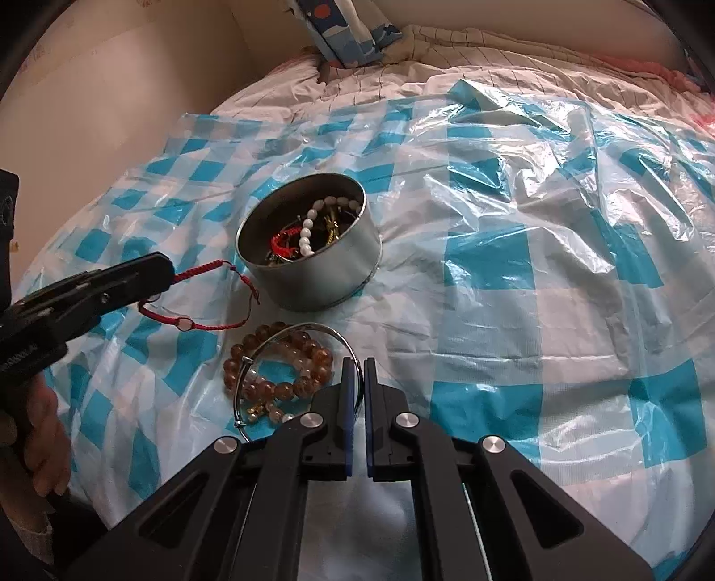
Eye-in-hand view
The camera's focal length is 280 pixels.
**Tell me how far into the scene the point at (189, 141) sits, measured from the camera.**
45.6cm

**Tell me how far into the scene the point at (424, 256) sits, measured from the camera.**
17.7cm

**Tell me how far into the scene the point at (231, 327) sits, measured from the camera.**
19.0cm

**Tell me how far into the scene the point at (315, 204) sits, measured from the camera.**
20.8cm

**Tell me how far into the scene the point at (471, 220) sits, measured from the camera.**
18.6cm

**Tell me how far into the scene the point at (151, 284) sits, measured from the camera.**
10.7cm

